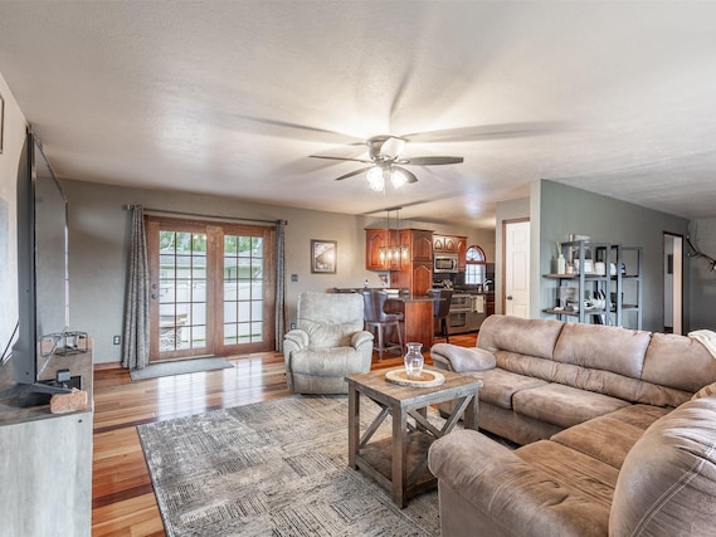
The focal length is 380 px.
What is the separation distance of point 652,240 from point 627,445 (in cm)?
578

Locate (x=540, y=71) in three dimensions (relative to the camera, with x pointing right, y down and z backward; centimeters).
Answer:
(97, -105, -201)

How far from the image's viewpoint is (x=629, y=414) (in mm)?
2201

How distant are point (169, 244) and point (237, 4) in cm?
441

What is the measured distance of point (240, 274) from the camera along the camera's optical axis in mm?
5898

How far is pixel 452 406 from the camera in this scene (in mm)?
2997

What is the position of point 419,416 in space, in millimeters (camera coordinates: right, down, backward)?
(393, 942, -2409)

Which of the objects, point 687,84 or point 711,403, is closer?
point 711,403

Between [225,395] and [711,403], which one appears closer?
[711,403]

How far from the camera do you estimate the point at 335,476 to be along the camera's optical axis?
2352mm

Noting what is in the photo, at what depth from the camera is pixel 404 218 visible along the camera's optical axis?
7485mm

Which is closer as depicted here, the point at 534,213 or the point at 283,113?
the point at 283,113

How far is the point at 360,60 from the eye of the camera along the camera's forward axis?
195 centimetres

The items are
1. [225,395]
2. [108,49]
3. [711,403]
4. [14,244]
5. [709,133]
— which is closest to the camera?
[711,403]

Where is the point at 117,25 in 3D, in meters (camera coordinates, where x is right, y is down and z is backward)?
(-1.07, -1.08, -1.71)

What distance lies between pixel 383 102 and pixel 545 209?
2864 mm

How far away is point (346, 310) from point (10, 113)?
330cm

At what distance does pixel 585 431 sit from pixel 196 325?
16.5 feet

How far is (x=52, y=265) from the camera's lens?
224 cm

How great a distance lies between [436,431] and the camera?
92.7 inches

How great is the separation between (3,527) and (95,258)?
4340mm

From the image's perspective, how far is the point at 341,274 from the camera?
6.97m

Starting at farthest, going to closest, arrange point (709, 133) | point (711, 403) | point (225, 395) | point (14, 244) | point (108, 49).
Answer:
point (225, 395) > point (709, 133) > point (14, 244) > point (108, 49) > point (711, 403)
